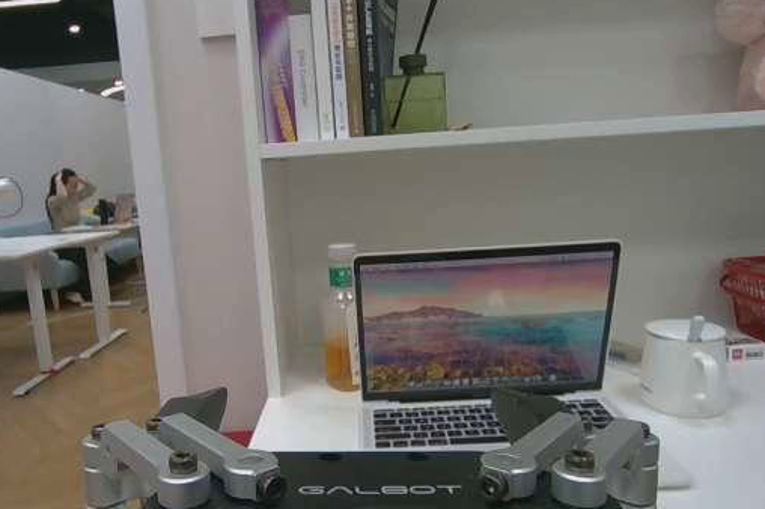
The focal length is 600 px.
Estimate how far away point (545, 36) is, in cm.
94.2
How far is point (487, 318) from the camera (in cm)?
69.3
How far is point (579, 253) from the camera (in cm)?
66.0
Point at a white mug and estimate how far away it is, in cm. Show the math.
Position in the image: (682, 366)
Opposite edges: (685, 320), (685, 417)
Apparent size = 417 - 320 = 97 px
Actual size ≈ 11.6 cm
Distance from the camera = focal length × actual size / apparent size = 600 × 11.6 / 97 = 71.8 cm
